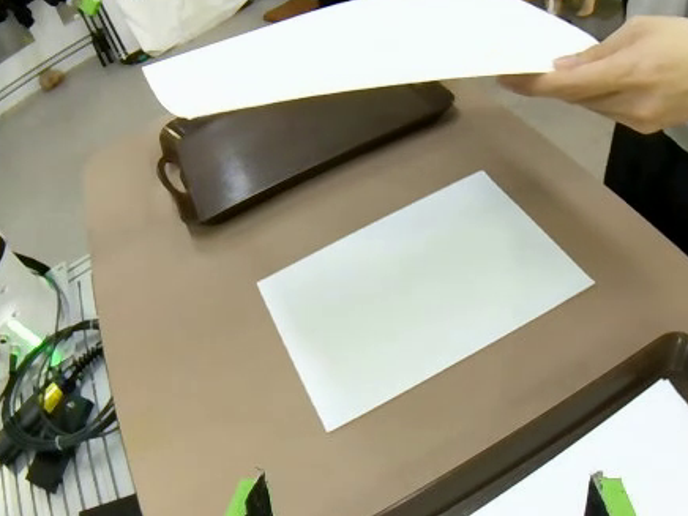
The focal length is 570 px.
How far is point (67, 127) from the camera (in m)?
2.780
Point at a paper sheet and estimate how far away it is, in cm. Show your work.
Position in the image: (444, 276)
Endpoints: (291, 358), (537, 226)
Size in pixels = sqrt((537 - 291)^2 + (358 - 226)^2) = 279 px
True size ≈ 29.3 cm
Distance from the camera = focal length * true size / size in pixels = 570 * 29.3 / 279 = 59.9 cm
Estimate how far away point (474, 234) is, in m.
0.609
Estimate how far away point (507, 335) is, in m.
0.530
